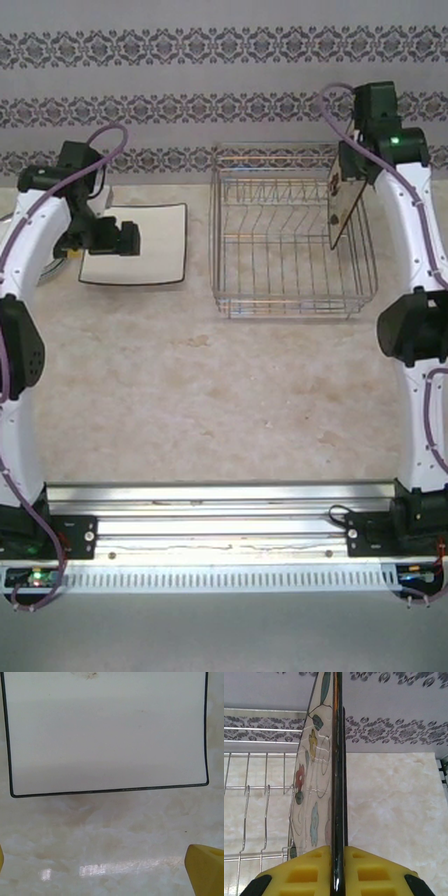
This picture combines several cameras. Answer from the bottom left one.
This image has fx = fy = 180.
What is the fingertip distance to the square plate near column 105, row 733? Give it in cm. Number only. 13.5
